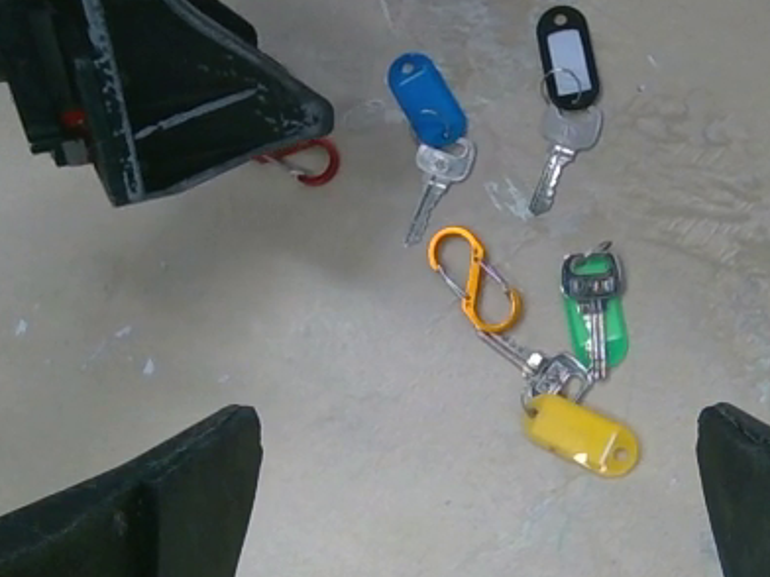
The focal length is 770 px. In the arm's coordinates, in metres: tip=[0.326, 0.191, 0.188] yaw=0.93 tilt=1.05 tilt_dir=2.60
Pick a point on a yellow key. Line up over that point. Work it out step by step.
Yellow key: at (562, 426)
Spot straight below the gripper: (554, 438)
Offset right in the picture ≈ 0.004 m
Offset up in the picture ≈ 0.005 m
Picture right, in the arm's axes = (cos(yaw), sin(yaw)) = (cos(0.93), sin(0.93)) = (0.598, 0.802)
Picture up, in the arm's axes = (-sin(yaw), cos(yaw)) = (-0.802, 0.598)
Move = offset right * picture right + offset up * picture up = 0.004 * (0.598, 0.802) + 0.005 * (-0.802, 0.598) = (-0.002, 0.006) m
New position = tip + move = (0.326, 0.191) + (-0.002, 0.006) = (0.324, 0.197) m
Length of the move = sqrt((-0.002)^2 + 0.006^2) = 0.006 m
Lined up before moving (within 0.02 m)? 0.006 < 0.02, so yes
